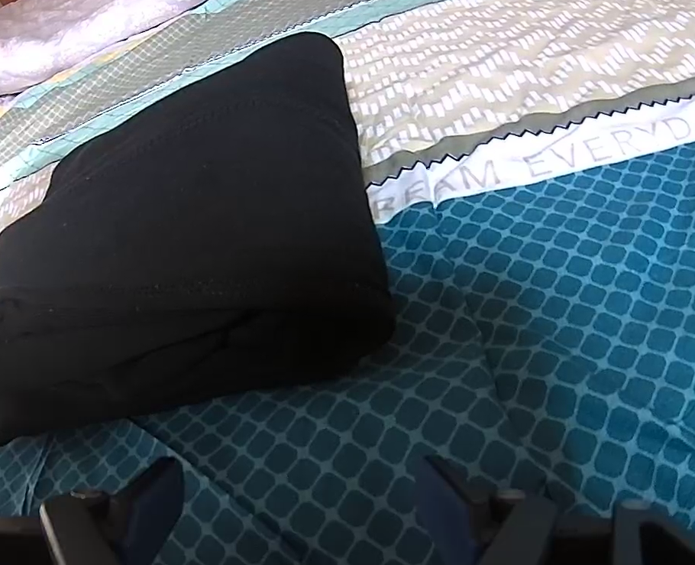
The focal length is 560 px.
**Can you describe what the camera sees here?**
A folded piece of black fabric lies on a patterned bedspread with teal, beige and white sections. Some pale pinkish fabric shows in the top left corner. Parts of a dark gripper are visible along the bottom edge.

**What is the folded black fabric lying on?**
A patterned bedspread

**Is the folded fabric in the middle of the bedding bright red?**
No, the folded fabric is black.

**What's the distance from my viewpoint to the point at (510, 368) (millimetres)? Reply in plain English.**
Seen from the camera, the point at (510, 368) lies at a depth of 191 mm.

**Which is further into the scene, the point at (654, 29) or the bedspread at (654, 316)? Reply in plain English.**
Given the point at (654, 29) and the bedspread at (654, 316), the farther one from the lens is the point at (654, 29).

